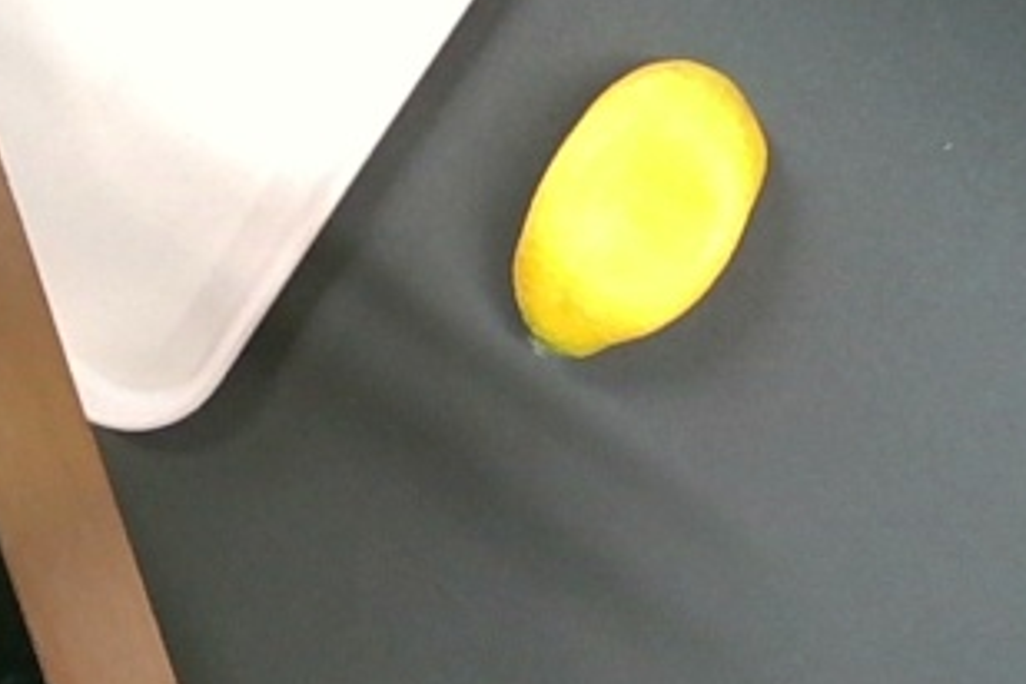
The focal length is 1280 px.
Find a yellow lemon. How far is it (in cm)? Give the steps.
Pixel: (645, 197)
Endpoints: (569, 352), (711, 67)
Apparent size = √((711 - 569)² + (352 - 67)²) = 318 px
True size ≈ 8.5 cm
Distance from the camera = focal length · true size / apparent size = 1280 · 8.5 / 318 = 34.2 cm
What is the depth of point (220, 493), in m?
0.405
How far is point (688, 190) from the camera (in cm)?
33.3
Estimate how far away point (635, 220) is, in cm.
33.5
